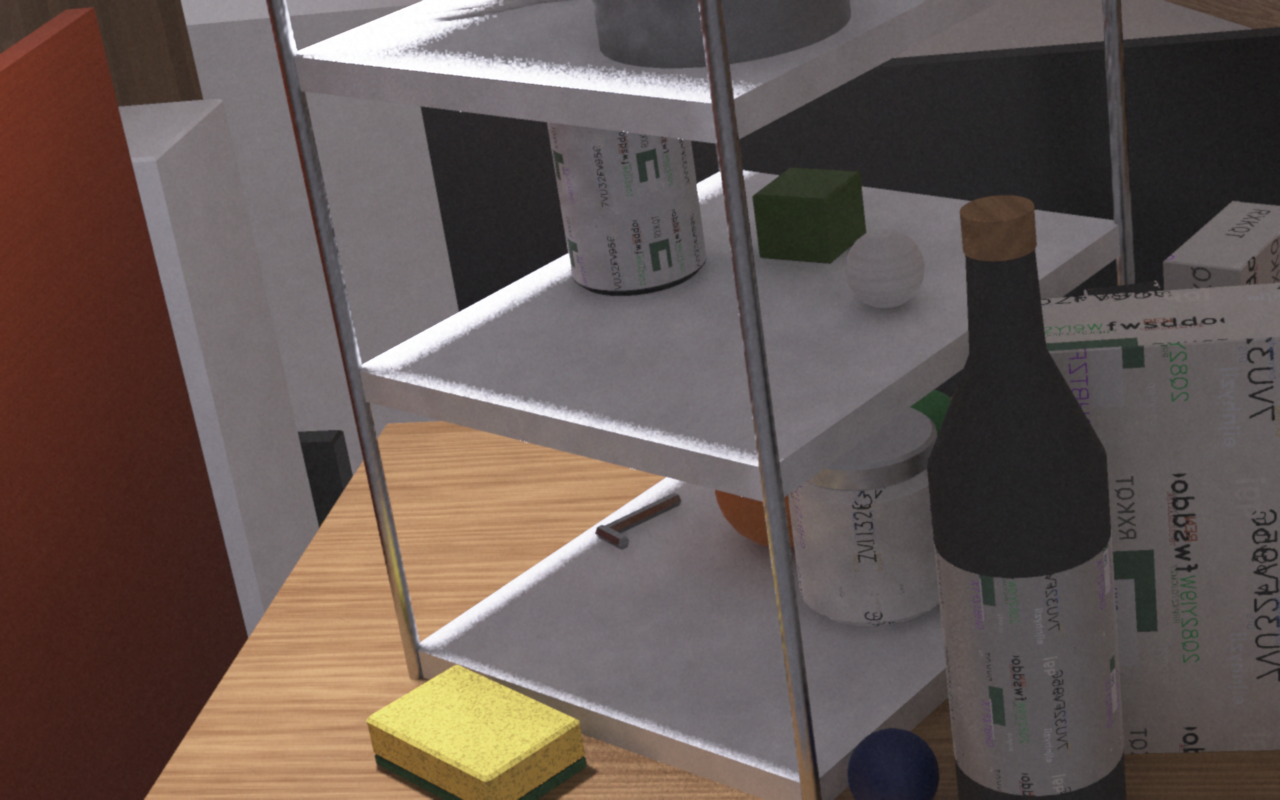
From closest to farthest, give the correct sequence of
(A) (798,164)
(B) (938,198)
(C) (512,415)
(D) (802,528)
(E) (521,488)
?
1. (C) (512,415)
2. (D) (802,528)
3. (B) (938,198)
4. (E) (521,488)
5. (A) (798,164)

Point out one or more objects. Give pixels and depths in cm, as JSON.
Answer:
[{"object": "can", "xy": [627, 209], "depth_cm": 116.4}, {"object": "jar", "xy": [870, 529], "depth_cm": 114.0}]

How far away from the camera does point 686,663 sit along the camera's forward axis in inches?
45.82

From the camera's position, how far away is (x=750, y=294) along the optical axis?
37.03 inches

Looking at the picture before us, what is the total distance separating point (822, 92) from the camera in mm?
962

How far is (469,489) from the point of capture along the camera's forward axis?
1.427m

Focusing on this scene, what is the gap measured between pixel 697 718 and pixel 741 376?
177mm

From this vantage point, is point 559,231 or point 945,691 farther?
point 559,231

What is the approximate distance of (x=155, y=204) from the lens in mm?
2289

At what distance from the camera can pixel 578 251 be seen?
3.902 feet

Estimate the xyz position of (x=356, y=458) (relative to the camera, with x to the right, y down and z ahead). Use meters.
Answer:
(-0.426, 0.088, 3.350)

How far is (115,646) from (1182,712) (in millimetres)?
714

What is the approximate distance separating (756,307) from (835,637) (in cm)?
28.1

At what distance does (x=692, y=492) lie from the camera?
1341 millimetres

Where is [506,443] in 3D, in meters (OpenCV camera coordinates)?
(-0.089, 0.029, 1.482)

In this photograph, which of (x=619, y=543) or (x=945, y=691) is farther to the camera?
(x=619, y=543)

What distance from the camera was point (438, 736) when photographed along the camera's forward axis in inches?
43.78

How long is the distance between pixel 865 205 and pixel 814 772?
36.4cm
